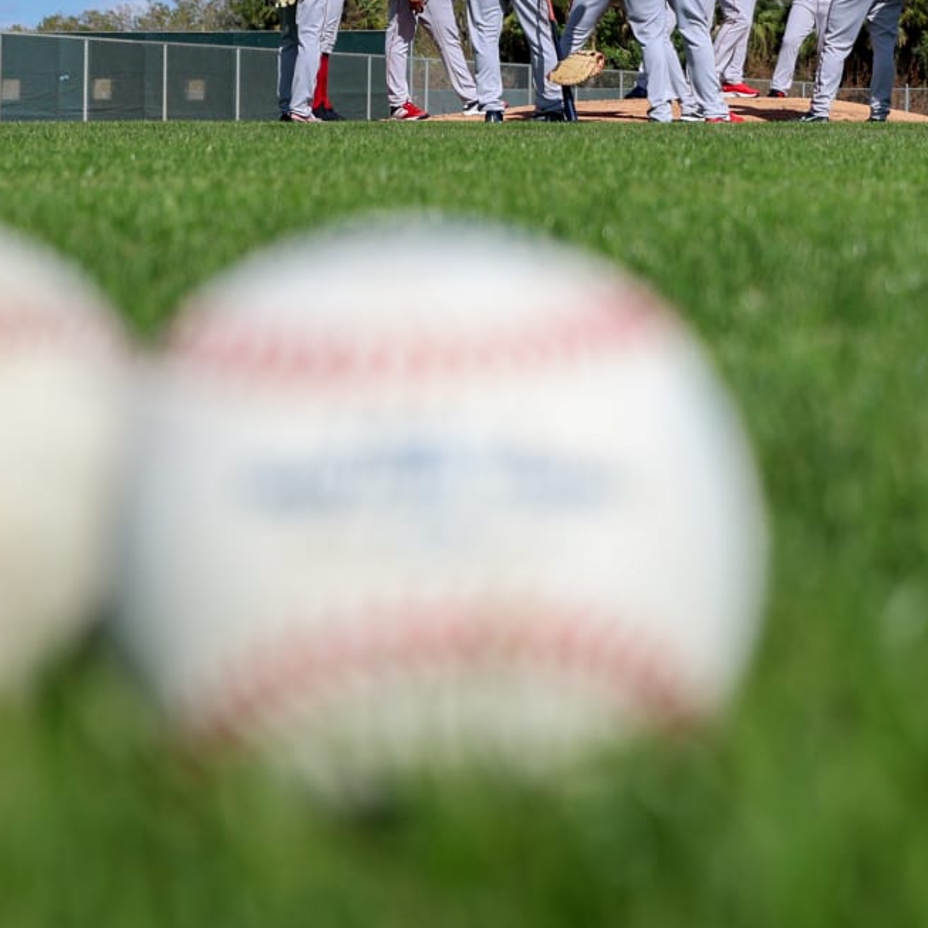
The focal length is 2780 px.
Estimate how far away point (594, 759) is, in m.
0.33
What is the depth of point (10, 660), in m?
0.33
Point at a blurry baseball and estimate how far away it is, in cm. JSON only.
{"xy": [436, 508], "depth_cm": 32.5}
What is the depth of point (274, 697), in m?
0.33
